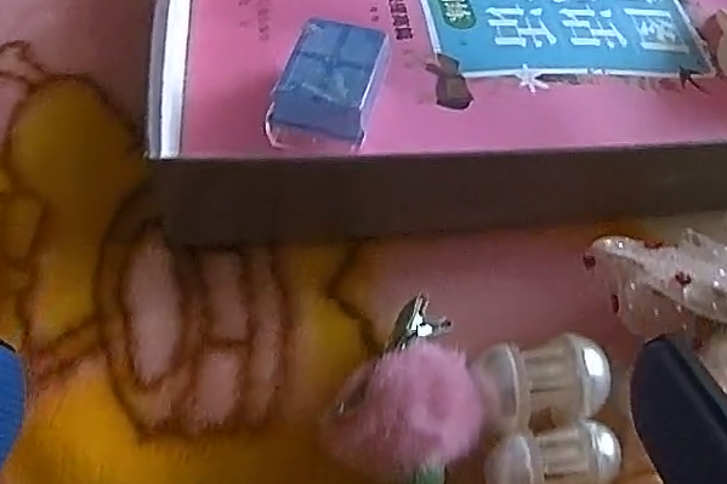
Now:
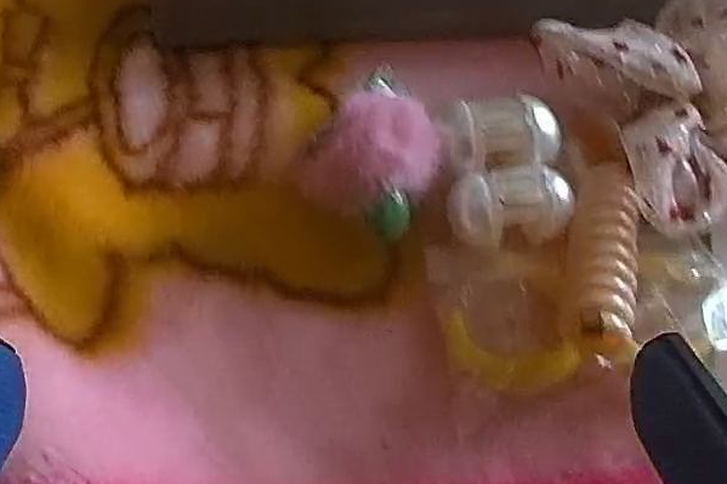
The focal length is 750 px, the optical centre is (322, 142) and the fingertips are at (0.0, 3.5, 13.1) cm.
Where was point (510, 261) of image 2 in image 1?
out of view
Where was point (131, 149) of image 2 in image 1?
[144, 385]
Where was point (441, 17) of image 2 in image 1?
[483, 216]
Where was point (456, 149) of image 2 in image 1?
[499, 406]
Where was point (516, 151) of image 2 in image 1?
[563, 408]
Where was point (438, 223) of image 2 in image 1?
out of view
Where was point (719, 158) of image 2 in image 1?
out of view
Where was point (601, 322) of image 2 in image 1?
out of view
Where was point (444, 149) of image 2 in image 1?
[485, 414]
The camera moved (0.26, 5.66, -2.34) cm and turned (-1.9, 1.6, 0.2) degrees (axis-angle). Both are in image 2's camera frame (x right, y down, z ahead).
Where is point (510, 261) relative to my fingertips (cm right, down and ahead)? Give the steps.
Match in image 1: out of view, so can't triangulate
Depth by eye ≈ 18.8 cm
Right of the camera ≈ 4.9 cm
Down from the camera ≈ 3.1 cm
Offset = (right, down, depth) - fingertips = (4.9, 3.1, 18.8) - (0.0, 3.5, 13.1) = (4.9, -0.4, 5.7) cm
Would closing now pinch that exact spot? no
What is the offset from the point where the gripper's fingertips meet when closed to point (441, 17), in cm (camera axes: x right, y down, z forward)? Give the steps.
Match in image 1: (483, 216)
Lens distortion: small
With the camera's turn undone = (483, 216) rotated by (1.9, -1.6, -0.2) degrees = (461, 190)
Disparity in y = 190 - 17 = 173 px
Pixels from centre = 190 - 142 = 48 px
Depth = (focal length × move down - pixels from centre × move ahead) / disparity = (750 × 5.66 - 48 × (-2.34)) / 173 = (4245 - (-112.32)) / 173 = 4357.32 / 173 = 25.2 cm
Right of the camera = (x - centre x) × depth / focal length = (441 - 322) × 25.2 / 750 = 4.0 cm
Down from the camera = (y - centre y) × depth / focal length = (17 - 142) × 25.2 / 750 = -4.2 cm
Offset = (right, down, depth) - fingertips = (4.0, -4.2, 25.2) - (0.0, 3.5, 13.1) = (4.0, -7.7, 12.1) cm
Would closing now pinch that exact spot? no
